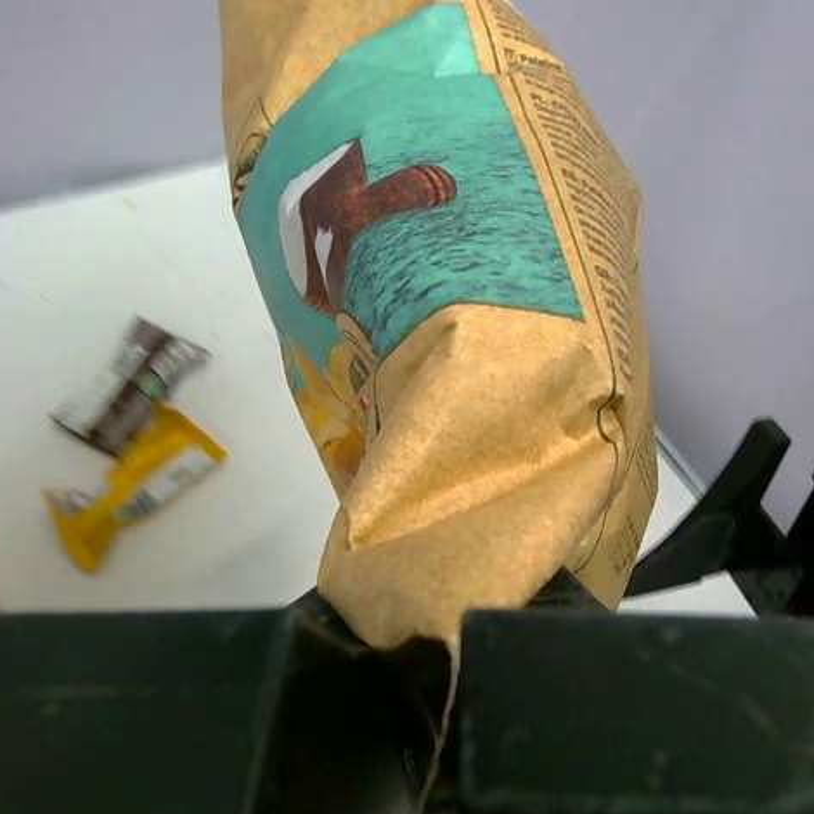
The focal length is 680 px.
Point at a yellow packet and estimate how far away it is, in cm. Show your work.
Location: (174, 451)
Edges: (61, 538), (192, 423)
Size in pixels = sqrt((192 - 61)^2 + (538 - 423)^2) = 174 px
Real size ≈ 12.2 cm
Distance from the camera = focal length * real size / size in pixels = 680 * 12.2 / 174 = 47.7 cm
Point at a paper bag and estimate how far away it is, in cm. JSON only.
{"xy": [435, 200], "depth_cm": 11.2}
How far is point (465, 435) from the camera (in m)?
0.09
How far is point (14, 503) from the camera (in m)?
0.48
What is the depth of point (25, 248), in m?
0.57
